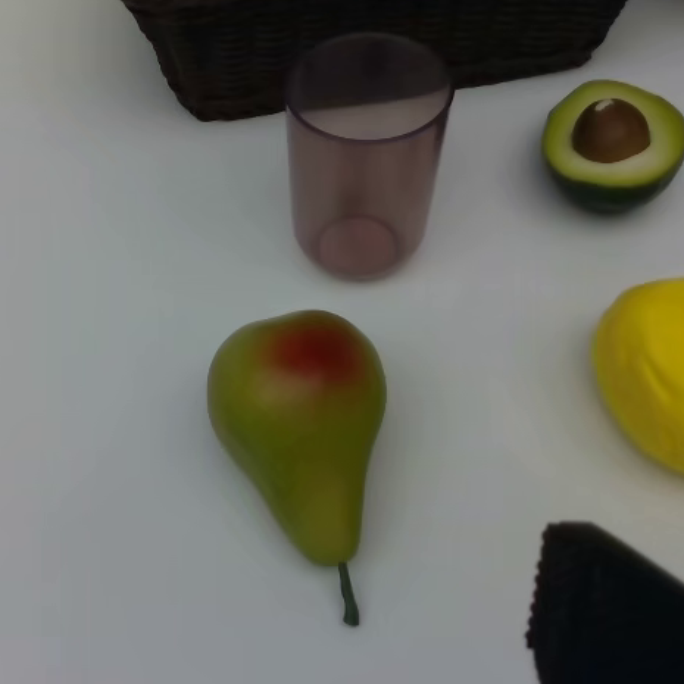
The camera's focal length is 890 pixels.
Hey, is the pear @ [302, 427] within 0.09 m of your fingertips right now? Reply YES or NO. NO
